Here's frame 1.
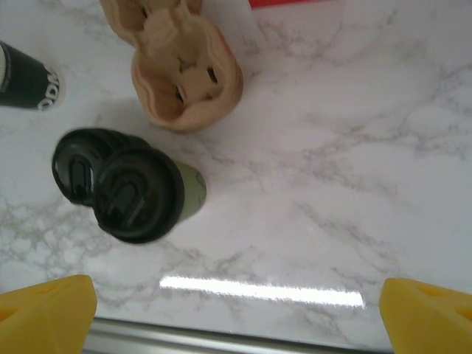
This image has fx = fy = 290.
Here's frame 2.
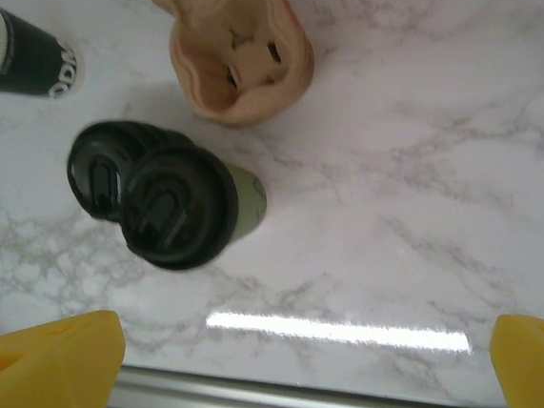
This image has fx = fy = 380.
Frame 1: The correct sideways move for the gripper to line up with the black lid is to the left.
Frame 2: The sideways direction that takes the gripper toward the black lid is left.
